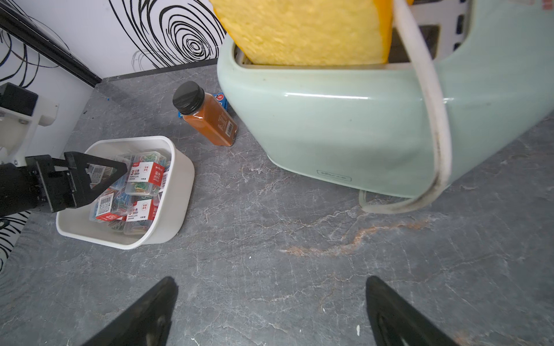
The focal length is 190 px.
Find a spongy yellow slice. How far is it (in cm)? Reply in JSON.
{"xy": [301, 33], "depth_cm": 11.4}
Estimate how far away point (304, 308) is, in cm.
22.6
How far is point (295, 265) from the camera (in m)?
0.244
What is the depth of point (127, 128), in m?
0.469
